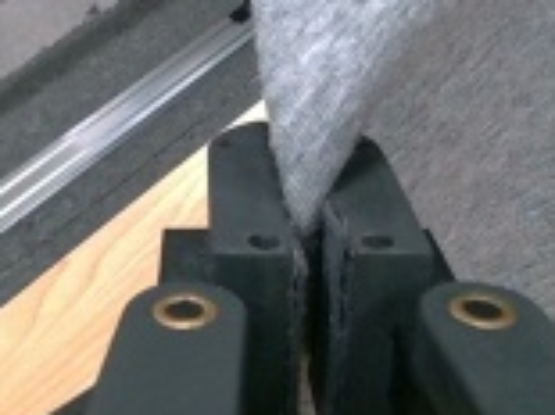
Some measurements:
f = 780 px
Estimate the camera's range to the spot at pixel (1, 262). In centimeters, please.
Around 116.3 centimeters.
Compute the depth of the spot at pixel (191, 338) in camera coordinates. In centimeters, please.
6.9 centimeters, roughly.
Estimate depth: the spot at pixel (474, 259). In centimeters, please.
About 17.3 centimeters from the camera.
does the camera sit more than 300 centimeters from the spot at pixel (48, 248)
no
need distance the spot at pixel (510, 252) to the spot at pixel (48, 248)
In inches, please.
I get 42.4 inches.
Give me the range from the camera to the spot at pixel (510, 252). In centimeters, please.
17.7 centimeters, roughly.
